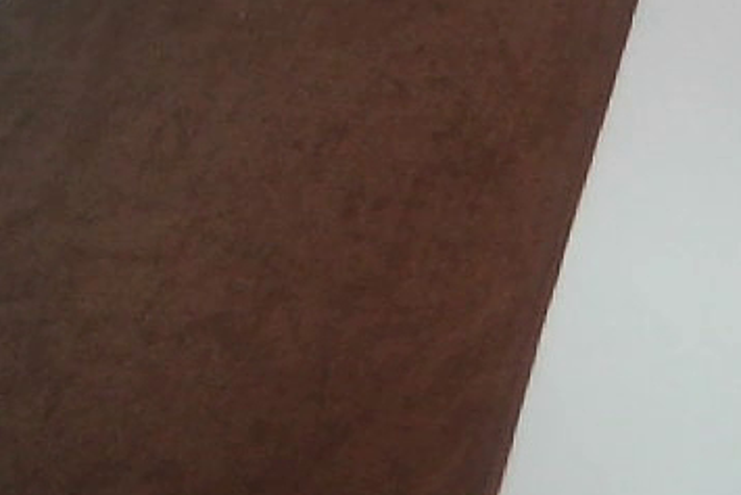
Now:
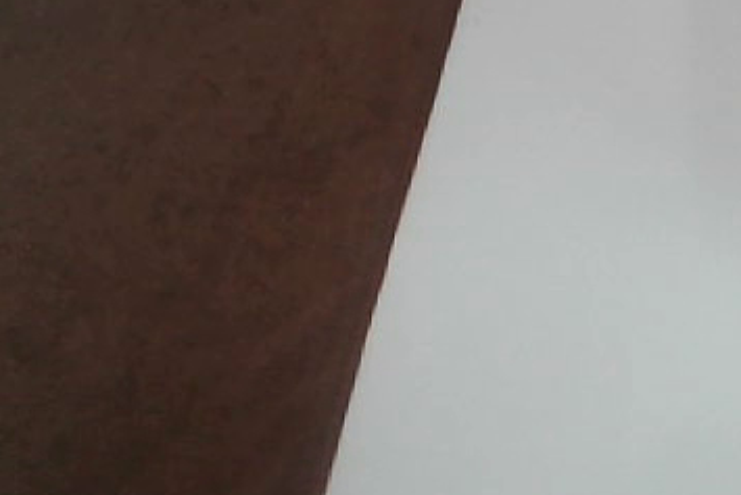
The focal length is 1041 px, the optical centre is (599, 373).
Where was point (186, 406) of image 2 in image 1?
[373, 395]
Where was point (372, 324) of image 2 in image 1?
[548, 322]
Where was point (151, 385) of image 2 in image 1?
[341, 373]
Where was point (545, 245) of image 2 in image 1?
[719, 248]
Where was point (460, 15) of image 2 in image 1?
[637, 15]
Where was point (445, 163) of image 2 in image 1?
[620, 164]
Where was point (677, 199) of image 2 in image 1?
out of view
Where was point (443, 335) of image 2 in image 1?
[616, 335]
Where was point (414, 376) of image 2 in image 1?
[587, 376]
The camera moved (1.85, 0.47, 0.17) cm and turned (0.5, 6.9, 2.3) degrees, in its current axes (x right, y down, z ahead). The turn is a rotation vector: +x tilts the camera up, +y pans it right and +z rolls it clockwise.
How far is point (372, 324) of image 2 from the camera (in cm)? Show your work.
Same point in image 1: (548, 322)
Lens distortion: small
Corrected for the turn = (548, 322) rotated by (-0.5, -6.9, -2.3) degrees = (419, 335)
Shift in x = 419 − 372 = 47 px
Pixels from centre = 419 − 599 = -180 px
Depth = (focal length × move right − pixels from centre × move ahead) / shift = (1041 × 1.85 − (-180) × 0.17) / 47 = (1925.85 − (-30.6)) / 47 = 1956.45 / 47 = 41.6 cm
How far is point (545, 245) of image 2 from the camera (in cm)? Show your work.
Same point in image 1: (719, 248)
Lens distortion: small
Corrected for the turn = (719, 248) rotated by (-0.5, -6.9, -2.3) degrees = (588, 256)
Shift in x = 588 − 545 = 43 px
Pixels from centre = 588 − 599 = -11 px
Depth = (focal length × move right − pixels from centre × move ahead) / shift = (1041 × 1.85 − (-11) × 0.17) / 43 = (1925.85 − (-1.87)) / 43 = 1927.72 / 43 = 44.8 cm
